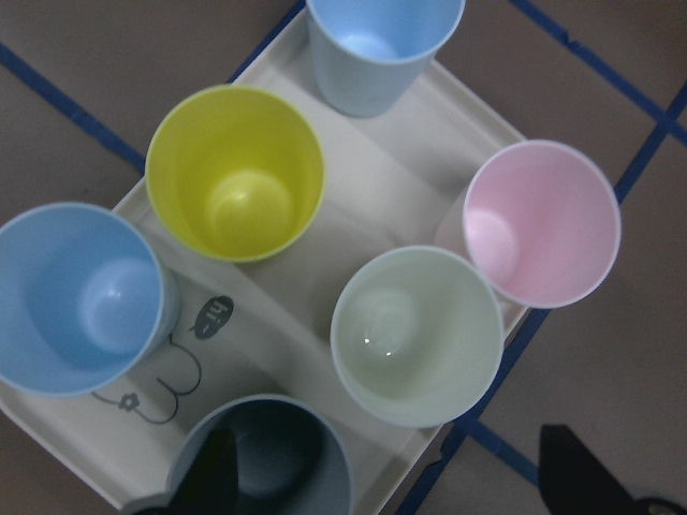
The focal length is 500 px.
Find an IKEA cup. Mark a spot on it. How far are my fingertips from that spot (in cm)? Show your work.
Where the fingertips would meet: at (384, 437), depth ≈ 16.0 cm
IKEA cup: at (89, 299), depth ≈ 27.2 cm
Forward = object depth - fingertip depth = 27.2 - 16.0 = 11.2 cm
Right of the fingertips ≈ -15.4 cm
Down from the fingertips ≈ -3.5 cm
Straight-line distance = √(forward² + right² + down²) = √(11.2² + (-15.4)² + (-3.5)²) = 19.4 cm
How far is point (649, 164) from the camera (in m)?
0.370
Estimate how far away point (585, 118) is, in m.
0.367
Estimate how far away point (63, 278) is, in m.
0.254
